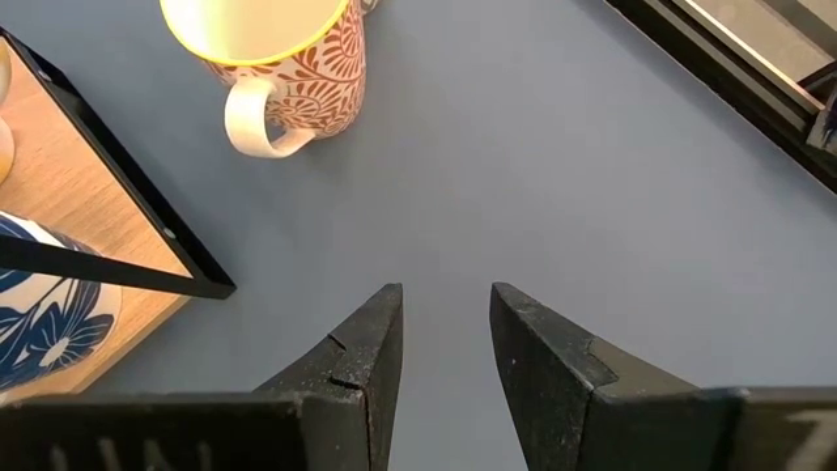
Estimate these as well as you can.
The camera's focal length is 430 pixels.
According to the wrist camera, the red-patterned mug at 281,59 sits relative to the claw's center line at 6.3 cm up.
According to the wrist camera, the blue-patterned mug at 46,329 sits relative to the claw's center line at 2.4 cm down.
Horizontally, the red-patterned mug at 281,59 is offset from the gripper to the left.
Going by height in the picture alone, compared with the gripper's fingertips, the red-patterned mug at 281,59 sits higher.
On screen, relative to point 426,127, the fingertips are lower.
